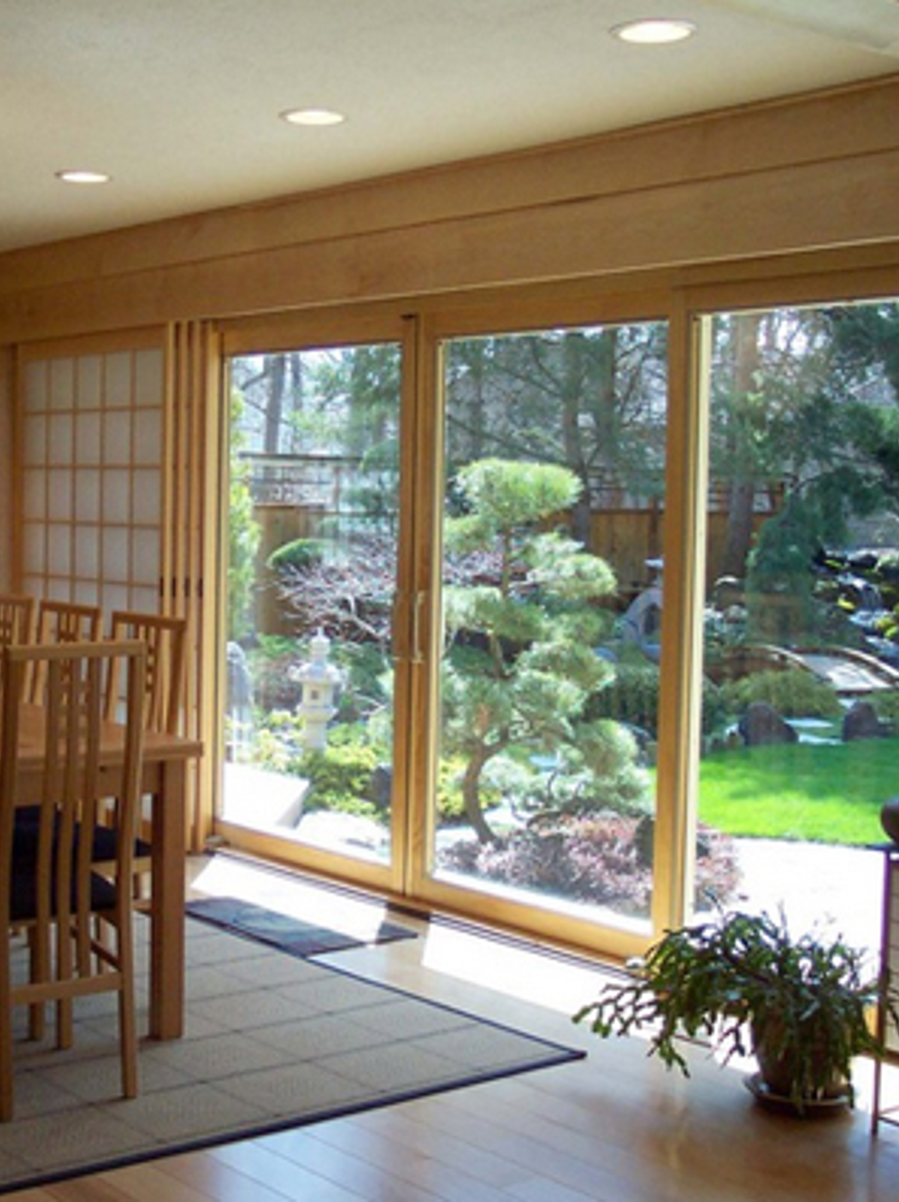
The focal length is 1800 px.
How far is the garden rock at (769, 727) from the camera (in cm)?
476.6
